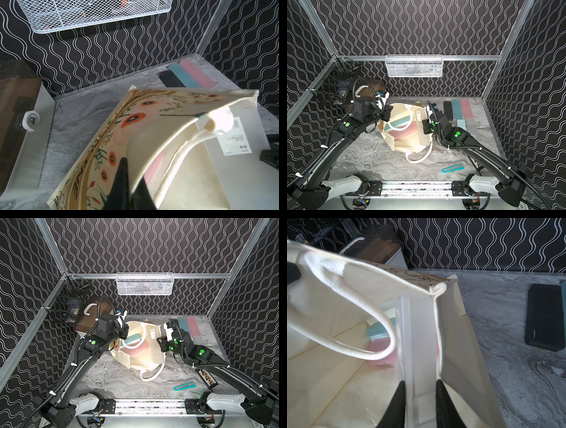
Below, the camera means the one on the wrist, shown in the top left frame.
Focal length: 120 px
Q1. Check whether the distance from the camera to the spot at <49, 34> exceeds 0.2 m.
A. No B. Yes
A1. B.

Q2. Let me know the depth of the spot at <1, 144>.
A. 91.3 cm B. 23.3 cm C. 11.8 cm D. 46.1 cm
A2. B.

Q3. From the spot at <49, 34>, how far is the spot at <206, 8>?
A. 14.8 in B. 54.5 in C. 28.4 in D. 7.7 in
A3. C.

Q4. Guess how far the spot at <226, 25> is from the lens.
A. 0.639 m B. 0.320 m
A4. A.

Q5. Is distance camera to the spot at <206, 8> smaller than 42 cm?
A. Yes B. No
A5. B.

